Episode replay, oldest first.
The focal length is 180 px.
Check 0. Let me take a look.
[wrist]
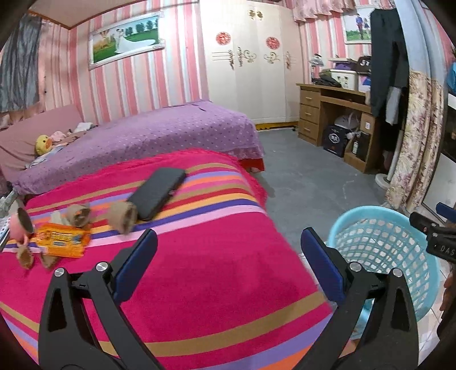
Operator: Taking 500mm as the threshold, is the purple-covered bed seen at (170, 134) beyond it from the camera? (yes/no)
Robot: Yes
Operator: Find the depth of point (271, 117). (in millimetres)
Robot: Around 2527mm
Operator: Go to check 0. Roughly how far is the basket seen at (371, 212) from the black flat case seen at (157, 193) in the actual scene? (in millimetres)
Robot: Around 416mm
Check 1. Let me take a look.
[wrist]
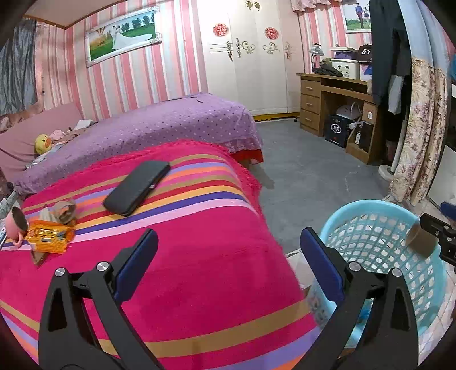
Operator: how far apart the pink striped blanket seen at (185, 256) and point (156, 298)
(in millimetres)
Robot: Around 61mm
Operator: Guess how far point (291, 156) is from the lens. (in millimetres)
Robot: Around 1480mm
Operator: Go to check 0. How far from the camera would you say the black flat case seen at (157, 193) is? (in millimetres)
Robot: Around 313mm
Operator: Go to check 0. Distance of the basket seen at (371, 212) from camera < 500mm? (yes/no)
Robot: Yes
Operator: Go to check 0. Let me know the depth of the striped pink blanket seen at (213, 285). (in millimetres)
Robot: Around 171mm
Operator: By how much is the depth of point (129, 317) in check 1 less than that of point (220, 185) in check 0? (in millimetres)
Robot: 227mm
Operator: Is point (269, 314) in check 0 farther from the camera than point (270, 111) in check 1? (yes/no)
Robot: No
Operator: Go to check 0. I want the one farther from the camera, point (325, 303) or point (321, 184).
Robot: Point (321, 184)
